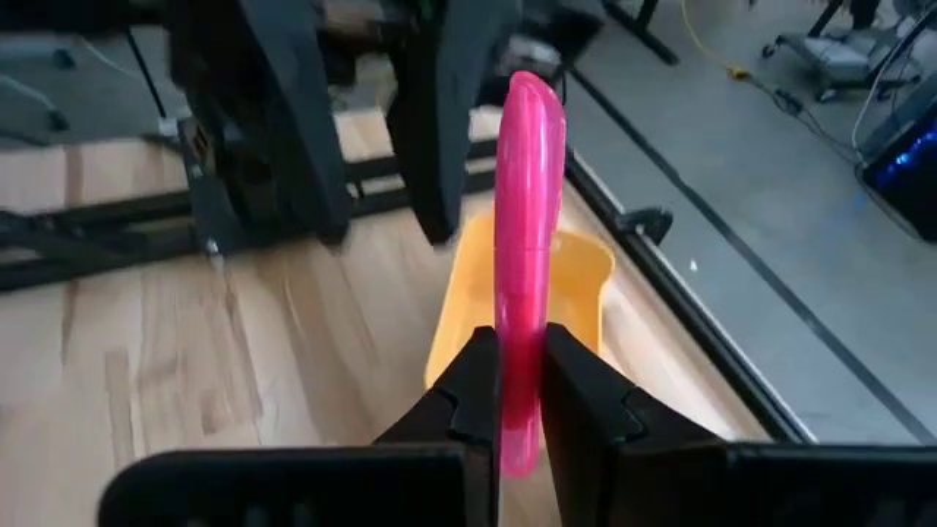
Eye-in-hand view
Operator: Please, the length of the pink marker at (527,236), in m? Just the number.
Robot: 0.087
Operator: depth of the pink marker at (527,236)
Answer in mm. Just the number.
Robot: 99
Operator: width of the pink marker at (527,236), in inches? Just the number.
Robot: 0.5
